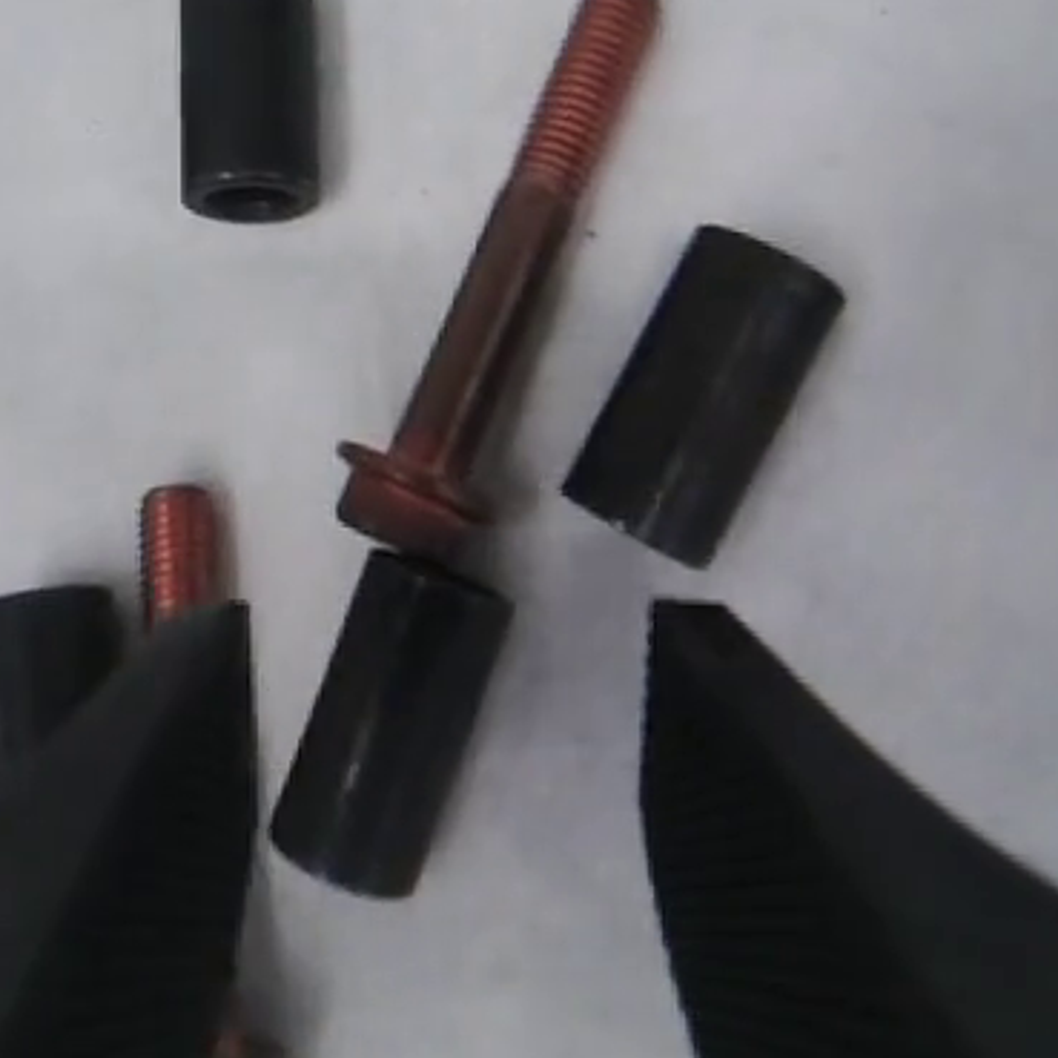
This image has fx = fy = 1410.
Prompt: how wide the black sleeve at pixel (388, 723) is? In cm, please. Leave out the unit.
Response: 1.7

